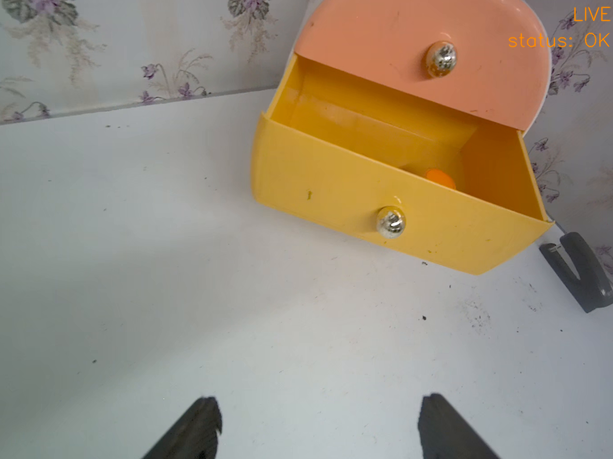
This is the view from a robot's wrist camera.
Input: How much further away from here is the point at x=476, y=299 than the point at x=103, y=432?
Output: 13.4 cm.
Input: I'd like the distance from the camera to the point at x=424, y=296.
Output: 36.4 cm.
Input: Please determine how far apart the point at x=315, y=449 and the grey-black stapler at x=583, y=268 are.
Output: 42.5 cm.
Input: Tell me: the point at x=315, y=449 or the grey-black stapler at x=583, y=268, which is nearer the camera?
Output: The point at x=315, y=449.
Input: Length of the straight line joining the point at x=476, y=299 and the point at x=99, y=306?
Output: 42.1 cm.
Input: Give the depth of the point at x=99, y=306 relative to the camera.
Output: 28.9 cm.
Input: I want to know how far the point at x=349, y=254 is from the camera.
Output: 37.3 cm.
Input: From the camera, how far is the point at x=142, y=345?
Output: 27.9 cm.
